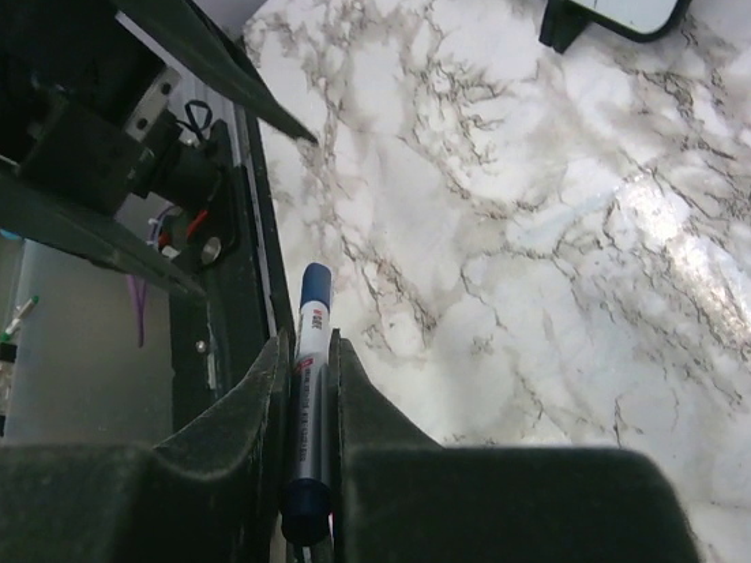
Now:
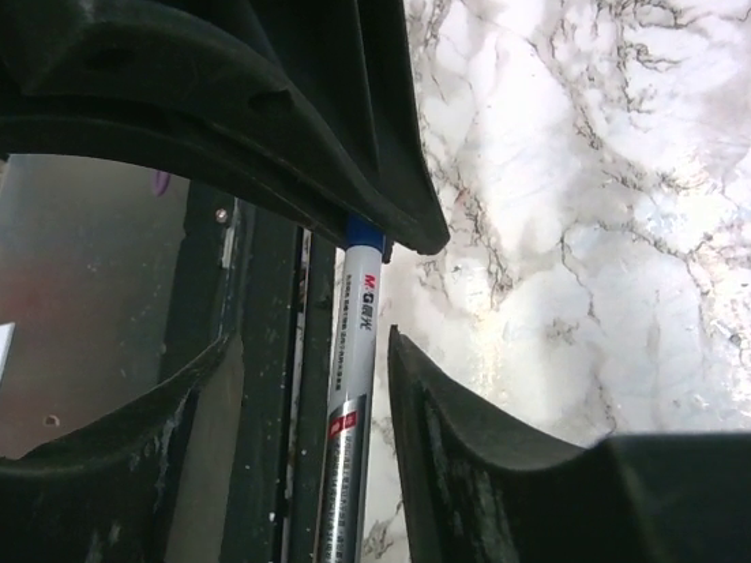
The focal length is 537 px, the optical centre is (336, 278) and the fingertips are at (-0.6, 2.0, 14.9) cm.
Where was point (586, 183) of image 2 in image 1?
[467, 226]
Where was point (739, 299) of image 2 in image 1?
[597, 274]
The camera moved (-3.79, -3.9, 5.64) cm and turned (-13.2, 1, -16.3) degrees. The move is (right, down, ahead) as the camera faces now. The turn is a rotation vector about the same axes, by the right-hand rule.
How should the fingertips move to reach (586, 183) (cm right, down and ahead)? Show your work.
Match in image 1: (467, 226)
Lens distortion: small
With the camera's turn undone = (467, 226) rotated by (13.2, -1, 16.3) degrees = (490, 138)
Parallax in x = 490 - 586 = -96 px
Pixels from centre = 490 - 336 = 154 px
Depth = (focal length × move right - pixels from centre × move ahead) / parallax = (537 × (-3.79) - 154 × 5.64) / (-96) = (-2035.23 - 868.56) / (-96) = -2903.79 / (-96) = 30.2 cm
Right of the camera ≈ 14.3 cm
Down from the camera ≈ -5.4 cm
Offset = (right, down, depth) - fingertips = (14.3, -5.4, 30.2) - (-0.6, 2.0, 14.9) = (14.9, -7.4, 15.3) cm
Would the fingertips close on that exact spot? no
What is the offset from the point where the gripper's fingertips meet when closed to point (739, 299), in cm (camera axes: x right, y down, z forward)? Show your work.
Match in image 1: (597, 274)
Lens distortion: small
With the camera's turn undone = (597, 274) rotated by (13.2, -1, 16.3) degrees = (597, 224)
Parallax in x = 597 - 739 = -142 px
Pixels from centre = 597 - 336 = 261 px
Depth = (focal length × move right - pixels from centre × move ahead) / parallax = (537 × (-3.79) - 261 × 5.64) / (-142) = (-2035.23 - 1472.04) / (-142) = -3507.27 / (-142) = 24.7 cm
Right of the camera ≈ 18.8 cm
Down from the camera ≈ 1.0 cm
Offset = (right, down, depth) - fingertips = (18.8, 1.0, 24.7) - (-0.6, 2.0, 14.9) = (19.4, -1.0, 9.8) cm
Would the fingertips close on that exact spot? no
